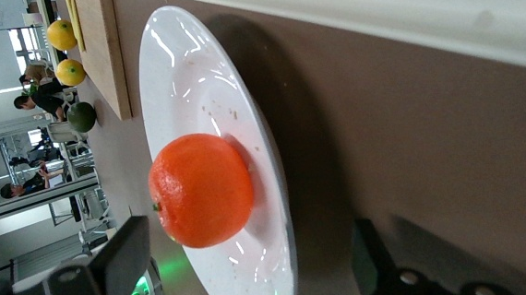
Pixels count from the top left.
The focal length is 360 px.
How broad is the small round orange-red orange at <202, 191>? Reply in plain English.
Approximately 0.063 m.

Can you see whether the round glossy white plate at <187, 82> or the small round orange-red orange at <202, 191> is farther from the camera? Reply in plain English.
The round glossy white plate is more distant.

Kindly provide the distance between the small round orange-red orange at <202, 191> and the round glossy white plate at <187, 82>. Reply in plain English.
Approximately 0.095 m.

